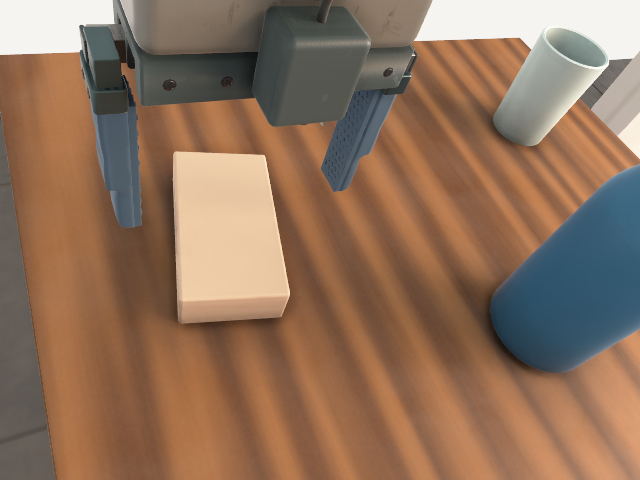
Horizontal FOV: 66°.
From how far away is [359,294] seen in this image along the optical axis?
0.32 metres

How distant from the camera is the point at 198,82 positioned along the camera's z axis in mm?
176

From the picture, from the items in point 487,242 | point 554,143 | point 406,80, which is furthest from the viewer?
point 554,143

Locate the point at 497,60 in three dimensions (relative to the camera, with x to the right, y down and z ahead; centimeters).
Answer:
(19.8, -20.0, 55.4)

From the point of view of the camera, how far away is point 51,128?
1.119 ft

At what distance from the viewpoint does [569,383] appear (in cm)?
32.1

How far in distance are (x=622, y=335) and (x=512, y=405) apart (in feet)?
0.24

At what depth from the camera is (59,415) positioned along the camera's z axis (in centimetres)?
23.8

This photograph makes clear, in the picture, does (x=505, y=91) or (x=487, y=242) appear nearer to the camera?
(x=487, y=242)

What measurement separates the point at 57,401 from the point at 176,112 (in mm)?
225

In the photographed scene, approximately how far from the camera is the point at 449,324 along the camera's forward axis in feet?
1.07

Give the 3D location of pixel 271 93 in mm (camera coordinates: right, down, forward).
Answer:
(-17, -50, 171)

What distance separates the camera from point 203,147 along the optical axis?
366 mm

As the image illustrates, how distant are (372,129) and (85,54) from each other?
138 mm

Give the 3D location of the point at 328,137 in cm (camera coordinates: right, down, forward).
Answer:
(0.7, -8.4, 40.6)

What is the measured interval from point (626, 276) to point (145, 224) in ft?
0.89

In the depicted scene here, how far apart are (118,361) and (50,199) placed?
118mm

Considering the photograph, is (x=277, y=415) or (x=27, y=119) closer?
(x=277, y=415)

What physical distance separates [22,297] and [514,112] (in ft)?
3.31

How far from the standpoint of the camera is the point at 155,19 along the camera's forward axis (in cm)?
15.1

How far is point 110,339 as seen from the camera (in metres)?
0.27

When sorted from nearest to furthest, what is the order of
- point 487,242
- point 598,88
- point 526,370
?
point 526,370 < point 487,242 < point 598,88

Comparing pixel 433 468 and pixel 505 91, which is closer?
pixel 433 468
